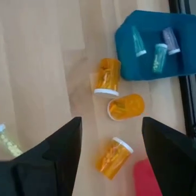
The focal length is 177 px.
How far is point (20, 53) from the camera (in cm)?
29.6
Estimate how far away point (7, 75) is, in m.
0.286
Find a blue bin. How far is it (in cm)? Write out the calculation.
Pixel: (147, 65)
Edge pixels: (154, 13), (163, 77)
Span in the image = √((163 − 154)² + (77 − 13)²) = 65 px
Physical span ≈ 14.6 cm
Distance = focal length × physical span ÷ span in the image = 177 × 14.6 ÷ 65 = 39.8 cm
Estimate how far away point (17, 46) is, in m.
0.295
